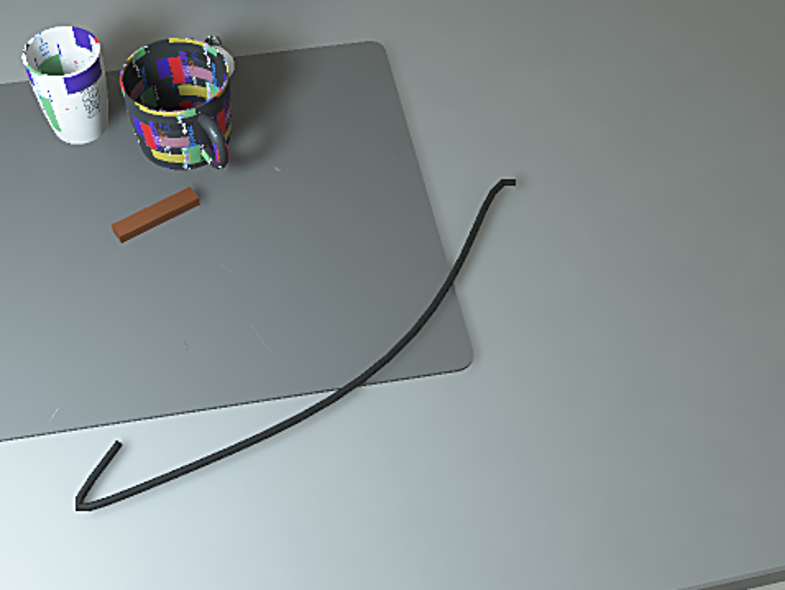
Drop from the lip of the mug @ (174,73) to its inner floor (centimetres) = 6.3
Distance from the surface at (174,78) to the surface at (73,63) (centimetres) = 7.9
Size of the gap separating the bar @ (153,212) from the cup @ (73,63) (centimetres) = 8.9
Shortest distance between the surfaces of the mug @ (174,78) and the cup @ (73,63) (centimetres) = 1.7
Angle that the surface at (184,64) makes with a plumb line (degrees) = 2
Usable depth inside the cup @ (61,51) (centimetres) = 7.0
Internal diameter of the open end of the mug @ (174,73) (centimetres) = 7.8
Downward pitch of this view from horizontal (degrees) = 55
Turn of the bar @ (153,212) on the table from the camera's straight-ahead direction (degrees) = 51
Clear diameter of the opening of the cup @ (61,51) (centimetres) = 5.2
